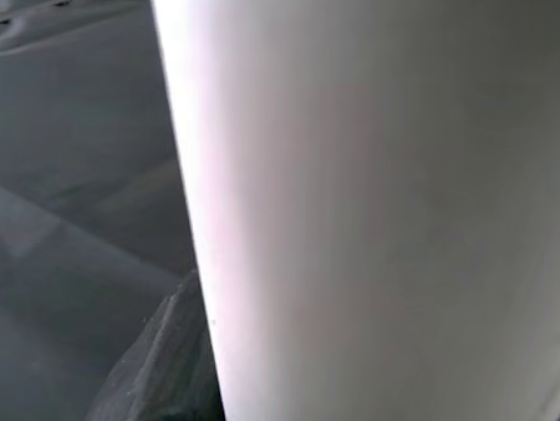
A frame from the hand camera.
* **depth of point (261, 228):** 5.3 centimetres
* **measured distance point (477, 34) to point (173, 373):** 5.0 centimetres
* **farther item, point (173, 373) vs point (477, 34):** point (173, 373)
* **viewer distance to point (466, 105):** 4.2 centimetres
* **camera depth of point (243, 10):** 4.4 centimetres
